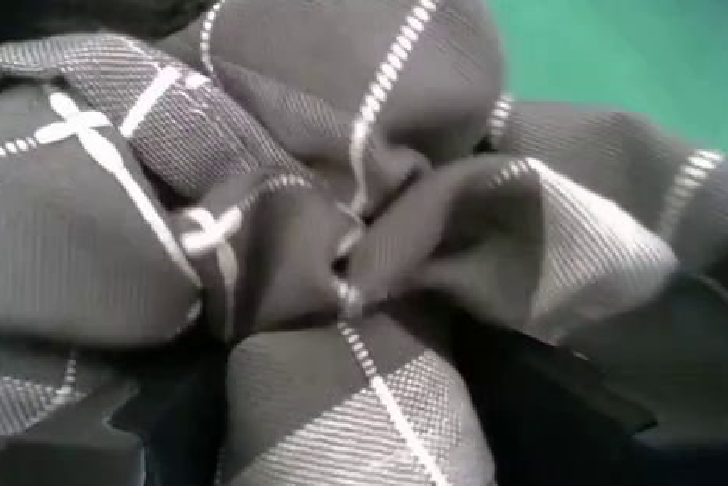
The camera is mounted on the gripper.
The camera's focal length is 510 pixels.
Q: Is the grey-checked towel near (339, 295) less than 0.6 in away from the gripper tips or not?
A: No.
